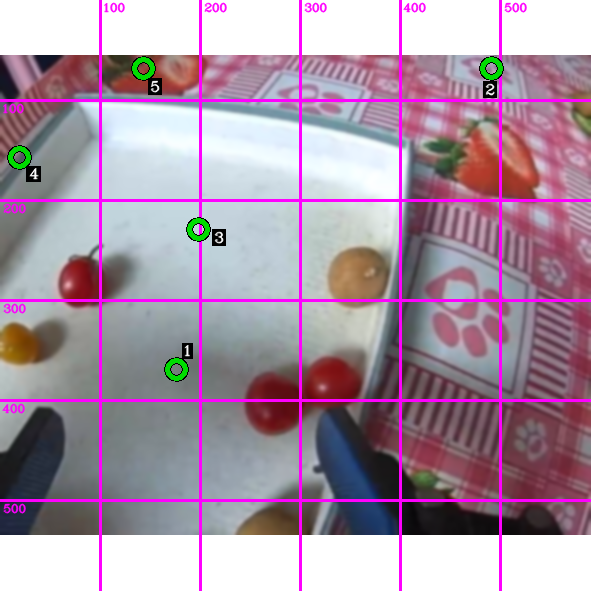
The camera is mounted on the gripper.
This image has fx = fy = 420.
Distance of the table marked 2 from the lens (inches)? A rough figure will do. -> 12 inches.
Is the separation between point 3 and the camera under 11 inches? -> Yes.
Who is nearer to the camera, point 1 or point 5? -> Point 1.
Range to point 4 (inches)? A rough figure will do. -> 8 inches.
